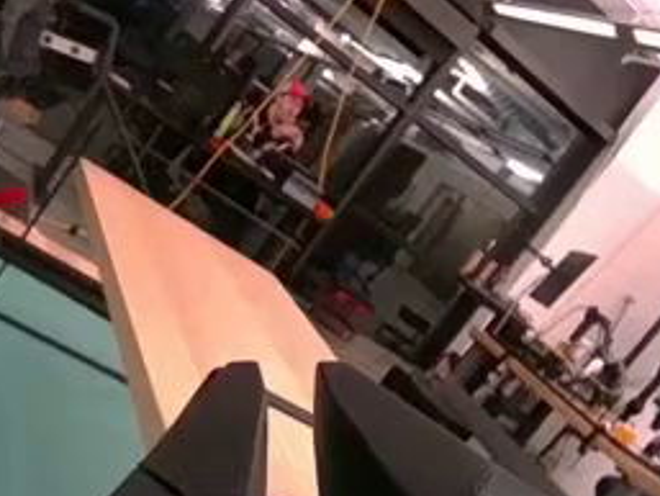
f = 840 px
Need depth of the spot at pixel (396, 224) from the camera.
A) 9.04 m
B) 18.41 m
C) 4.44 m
C

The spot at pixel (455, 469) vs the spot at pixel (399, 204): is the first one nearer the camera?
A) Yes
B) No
A

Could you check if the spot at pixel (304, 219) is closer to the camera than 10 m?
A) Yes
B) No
A

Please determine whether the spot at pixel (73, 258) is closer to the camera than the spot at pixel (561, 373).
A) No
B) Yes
B

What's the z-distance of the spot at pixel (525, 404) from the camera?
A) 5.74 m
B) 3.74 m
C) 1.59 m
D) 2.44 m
B

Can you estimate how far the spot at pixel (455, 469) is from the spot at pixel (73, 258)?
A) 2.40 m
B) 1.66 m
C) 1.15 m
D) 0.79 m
D

